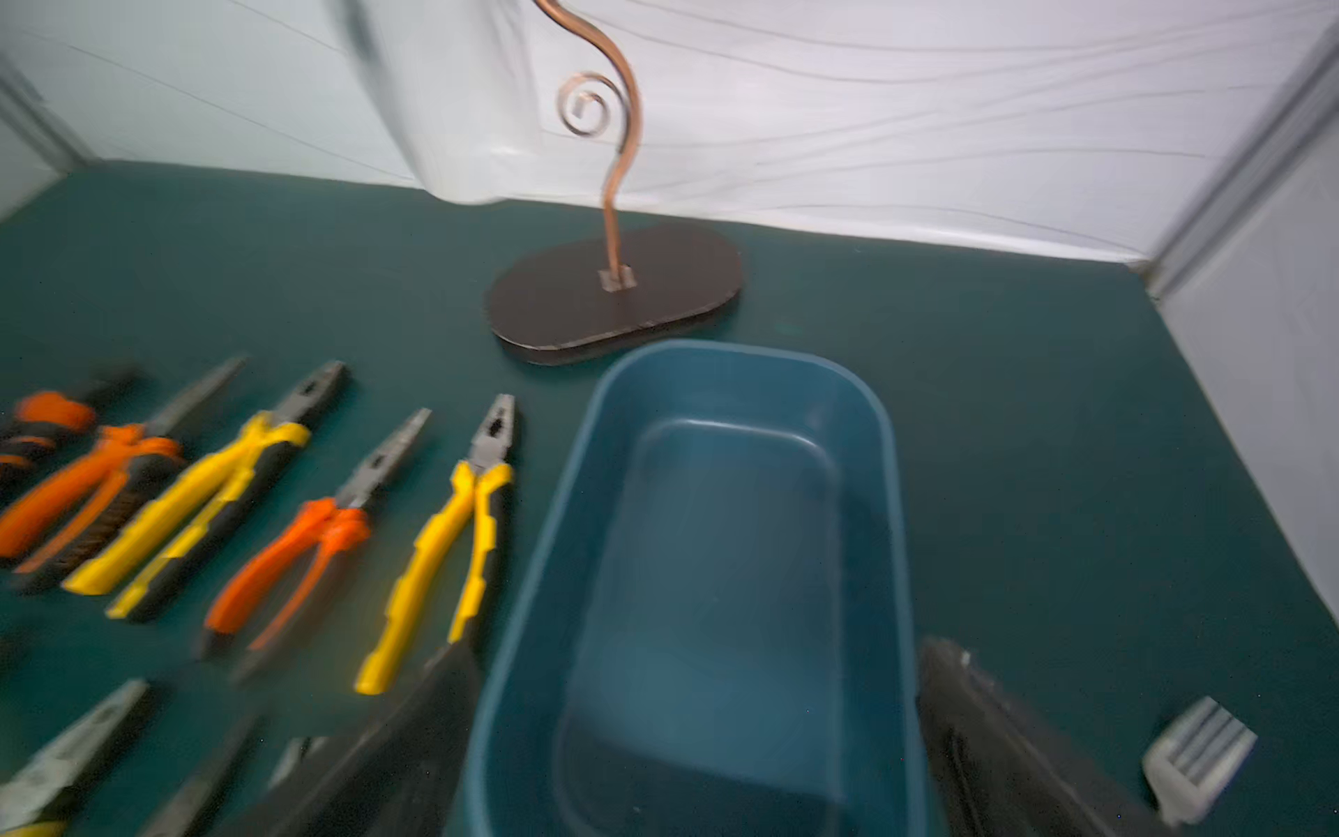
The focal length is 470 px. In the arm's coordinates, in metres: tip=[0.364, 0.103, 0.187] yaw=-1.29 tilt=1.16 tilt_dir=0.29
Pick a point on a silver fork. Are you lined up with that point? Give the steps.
Silver fork: pixel (1198, 754)
Spot straight below the gripper: (696, 768)
Offset right in the image ≈ 0.243 m
Offset up in the image ≈ 0.007 m
Image right, in the arm's axes = (cos(yaw), sin(yaw)) = (cos(-1.29), sin(-1.29)) = (0.277, -0.961)
Image up, in the arm's axes = (-sin(yaw), cos(yaw)) = (0.961, 0.277)
Move = offset right * image right + offset up * image up = 0.243 * (0.277, -0.961) + 0.007 * (0.961, 0.277) = (0.074, -0.232) m
New position = tip + move = (0.364, 0.103) + (0.074, -0.232) = (0.438, -0.129) m
Distance to move = sqrt(0.074^2 + (-0.232)^2) = 0.244 m
Lined up (within 0.02 m)? 0.244 >= 0.02, so no
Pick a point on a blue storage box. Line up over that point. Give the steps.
Blue storage box: pixel (724, 348)
Spot straight below the gripper: (696, 768)
Offset right in the image ≈ 0.020 m
Offset up in the image ≈ 0.203 m
Image right, in the arm's axes = (cos(yaw), sin(yaw)) = (cos(-1.29), sin(-1.29)) = (0.277, -0.961)
Image up, in the arm's axes = (-sin(yaw), cos(yaw)) = (0.961, 0.277)
Move = offset right * image right + offset up * image up = 0.020 * (0.277, -0.961) + 0.203 * (0.961, 0.277) = (0.201, 0.037) m
New position = tip + move = (0.364, 0.103) + (0.201, 0.037) = (0.565, 0.140) m
Distance to move = sqrt(0.201^2 + 0.037^2) = 0.204 m
Already lined up (within 0.02 m)? 0.204 >= 0.02, so no
